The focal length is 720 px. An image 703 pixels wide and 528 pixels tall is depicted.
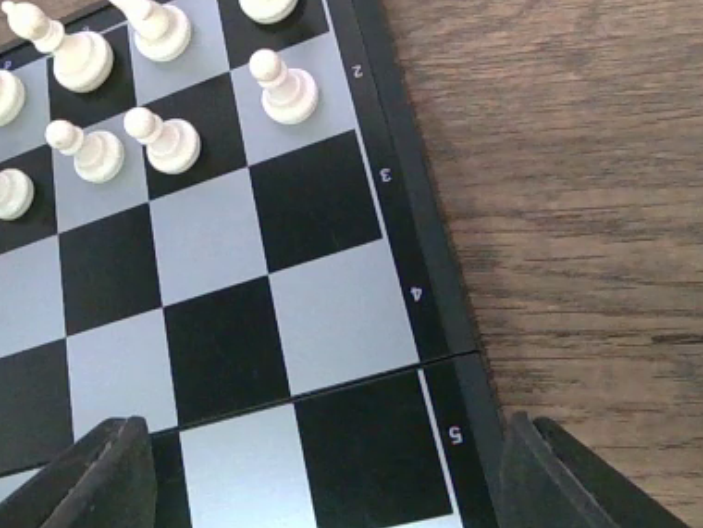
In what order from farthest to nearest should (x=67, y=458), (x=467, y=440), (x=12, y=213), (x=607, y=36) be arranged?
(x=12, y=213)
(x=607, y=36)
(x=467, y=440)
(x=67, y=458)

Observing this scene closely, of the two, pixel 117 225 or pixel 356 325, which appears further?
pixel 117 225

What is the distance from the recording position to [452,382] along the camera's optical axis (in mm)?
168

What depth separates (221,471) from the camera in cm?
17.9

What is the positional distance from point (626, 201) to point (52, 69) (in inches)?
7.01

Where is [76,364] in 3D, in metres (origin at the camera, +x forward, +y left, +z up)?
(0.198, 0.076, -0.027)

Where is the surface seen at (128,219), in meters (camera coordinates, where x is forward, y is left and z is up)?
(0.204, 0.064, 0.013)

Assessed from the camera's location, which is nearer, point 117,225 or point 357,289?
point 357,289

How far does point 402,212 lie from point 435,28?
0.206ft

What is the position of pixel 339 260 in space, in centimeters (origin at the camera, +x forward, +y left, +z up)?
(18.2, 0.3, 0.1)

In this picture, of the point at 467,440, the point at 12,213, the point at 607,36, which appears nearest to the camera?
the point at 467,440

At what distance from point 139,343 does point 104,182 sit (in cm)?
5.1

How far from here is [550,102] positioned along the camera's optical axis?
0.631 feet

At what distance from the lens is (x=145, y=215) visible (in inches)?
7.97

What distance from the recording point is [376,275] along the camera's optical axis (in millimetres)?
179

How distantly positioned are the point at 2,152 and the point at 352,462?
0.15 metres

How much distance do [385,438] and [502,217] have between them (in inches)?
2.50

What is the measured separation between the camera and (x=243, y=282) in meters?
0.19

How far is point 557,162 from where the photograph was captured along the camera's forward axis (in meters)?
0.19

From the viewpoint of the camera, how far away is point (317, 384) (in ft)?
0.58

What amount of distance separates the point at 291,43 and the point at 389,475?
0.12 meters

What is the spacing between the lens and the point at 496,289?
186mm

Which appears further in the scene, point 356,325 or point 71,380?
point 71,380
